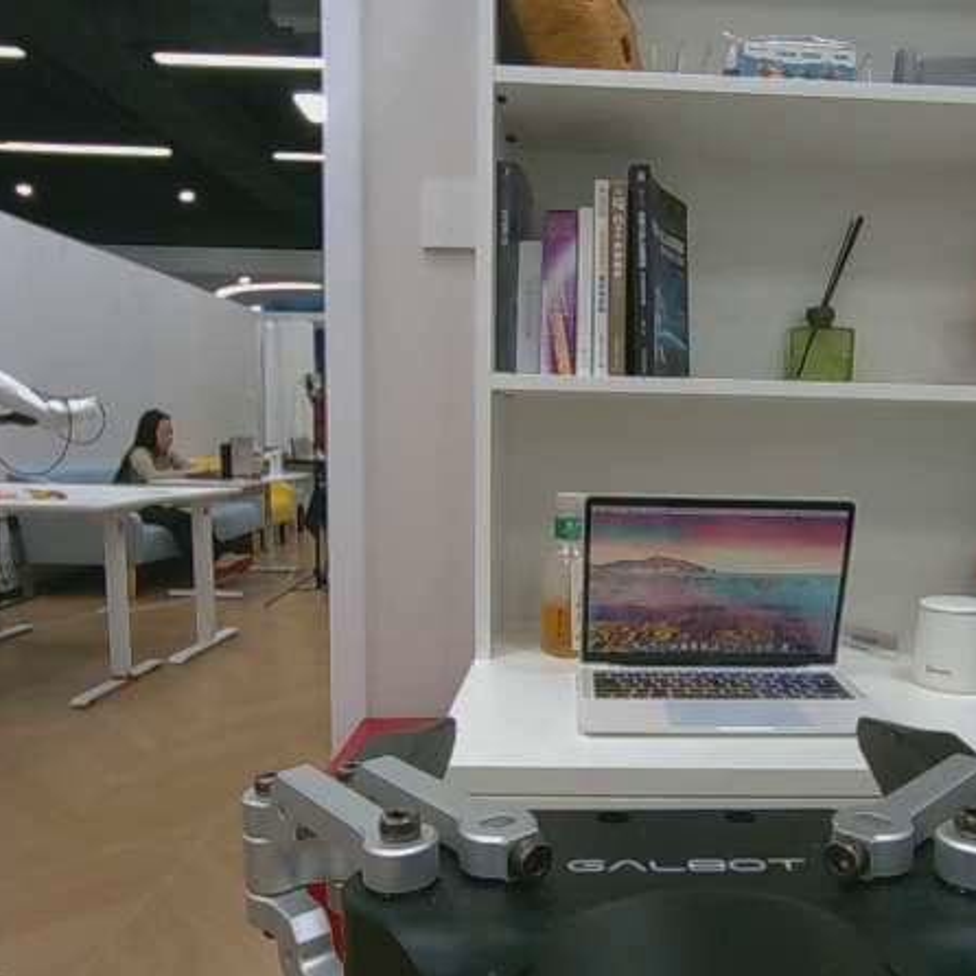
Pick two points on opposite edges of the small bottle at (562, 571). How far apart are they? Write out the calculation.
Physical span ≈ 20.2 cm
Opposite edges: (559, 655), (565, 493)
Span in pixels = sqrt((565 - 559)^2 + (655 - 493)^2) = 162 px
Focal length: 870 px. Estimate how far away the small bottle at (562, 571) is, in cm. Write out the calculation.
Depth = focal length * physical span / span in pixels = 870 * 20.2 / 162 = 108.5 cm
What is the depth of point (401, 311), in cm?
122.7
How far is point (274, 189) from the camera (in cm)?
589.5
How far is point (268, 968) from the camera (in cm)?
162.7
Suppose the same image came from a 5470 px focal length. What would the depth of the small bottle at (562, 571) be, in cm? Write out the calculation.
Depth = focal length * physical span / span in pixels = 5470 * 20.2 / 162 = 682.1 cm
